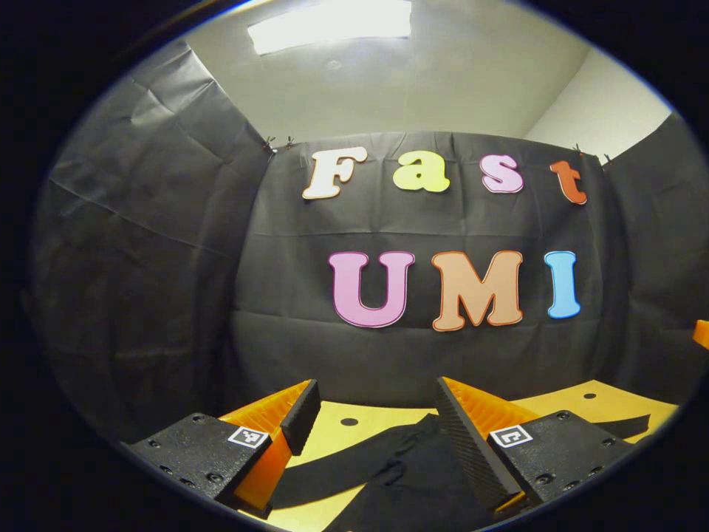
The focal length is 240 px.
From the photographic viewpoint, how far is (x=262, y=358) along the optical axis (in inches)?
30.59

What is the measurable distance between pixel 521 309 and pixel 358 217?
0.69m

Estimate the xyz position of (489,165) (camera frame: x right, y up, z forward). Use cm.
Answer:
(54.0, 47.8, 75.8)

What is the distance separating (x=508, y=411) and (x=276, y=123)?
110.83 inches

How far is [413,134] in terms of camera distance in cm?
90.3

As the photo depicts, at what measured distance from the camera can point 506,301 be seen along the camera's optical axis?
63.7cm

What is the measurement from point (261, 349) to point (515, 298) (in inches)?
36.46

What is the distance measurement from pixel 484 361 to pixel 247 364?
875mm

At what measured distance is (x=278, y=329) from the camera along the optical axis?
0.80 meters

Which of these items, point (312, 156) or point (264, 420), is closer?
point (264, 420)

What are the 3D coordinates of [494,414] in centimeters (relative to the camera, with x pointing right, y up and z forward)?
(6.4, -8.2, 7.5)

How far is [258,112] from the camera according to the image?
1788 mm

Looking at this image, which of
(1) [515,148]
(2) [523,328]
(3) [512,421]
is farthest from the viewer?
(1) [515,148]

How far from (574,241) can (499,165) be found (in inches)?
18.40

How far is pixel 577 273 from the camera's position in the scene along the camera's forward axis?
1.798 feet

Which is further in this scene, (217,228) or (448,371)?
(217,228)

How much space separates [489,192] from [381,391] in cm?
90.3

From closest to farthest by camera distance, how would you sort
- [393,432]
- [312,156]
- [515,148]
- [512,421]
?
1. [512,421]
2. [393,432]
3. [515,148]
4. [312,156]

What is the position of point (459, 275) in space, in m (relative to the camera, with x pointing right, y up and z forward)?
(0.335, -0.034, 0.697)

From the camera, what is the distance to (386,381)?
2.240 ft

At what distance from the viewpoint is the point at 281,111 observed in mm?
1812

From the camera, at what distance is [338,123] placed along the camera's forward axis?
2.04 m

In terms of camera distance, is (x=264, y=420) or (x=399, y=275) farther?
(x=399, y=275)
